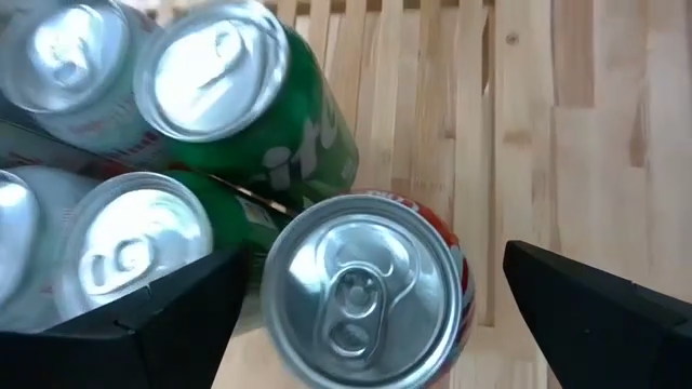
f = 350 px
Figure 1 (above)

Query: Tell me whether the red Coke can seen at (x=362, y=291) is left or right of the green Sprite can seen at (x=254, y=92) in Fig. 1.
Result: right
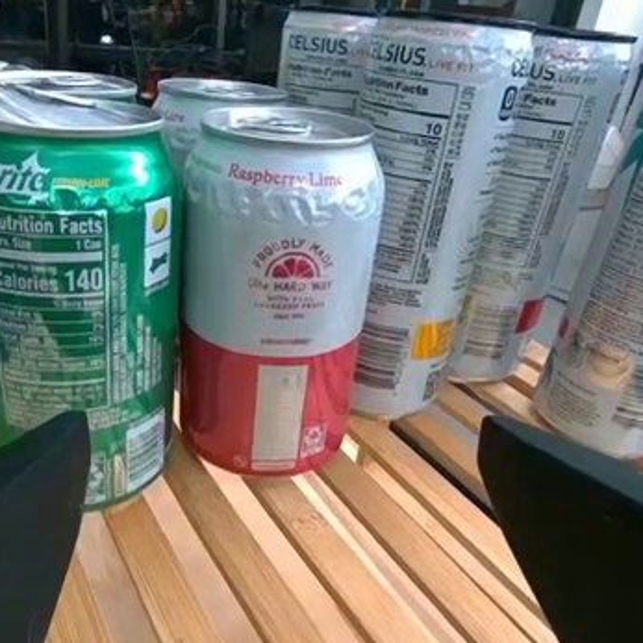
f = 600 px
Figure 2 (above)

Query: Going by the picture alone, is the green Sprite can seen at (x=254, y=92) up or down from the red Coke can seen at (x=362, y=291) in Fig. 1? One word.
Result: up
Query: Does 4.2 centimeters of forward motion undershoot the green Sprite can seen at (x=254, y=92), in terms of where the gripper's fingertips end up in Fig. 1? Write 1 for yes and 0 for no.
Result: 0
